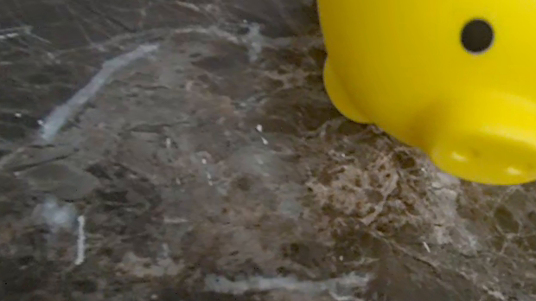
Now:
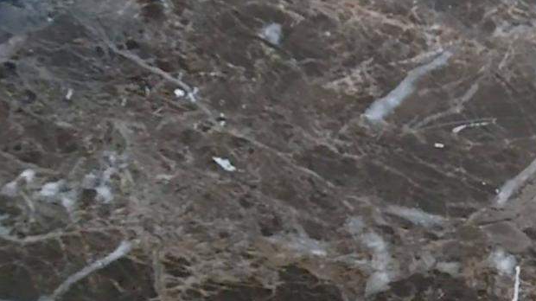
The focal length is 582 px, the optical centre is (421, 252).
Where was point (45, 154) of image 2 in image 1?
out of view
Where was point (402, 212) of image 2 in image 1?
out of view
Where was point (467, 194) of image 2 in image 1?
out of view
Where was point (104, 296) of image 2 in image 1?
out of view
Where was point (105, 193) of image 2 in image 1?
out of view
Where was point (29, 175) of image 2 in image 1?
out of view
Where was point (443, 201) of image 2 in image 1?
out of view
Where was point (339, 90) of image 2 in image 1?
out of view
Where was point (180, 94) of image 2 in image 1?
out of view
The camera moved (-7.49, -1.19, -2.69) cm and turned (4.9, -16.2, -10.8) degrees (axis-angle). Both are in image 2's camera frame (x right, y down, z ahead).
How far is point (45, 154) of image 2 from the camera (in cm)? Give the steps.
Match in image 1: out of view, so can't triangulate
Depth by eye ≈ 18.0 cm
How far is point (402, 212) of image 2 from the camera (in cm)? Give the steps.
Match in image 1: out of view, so can't triangulate
Depth by eye ≈ 19.7 cm
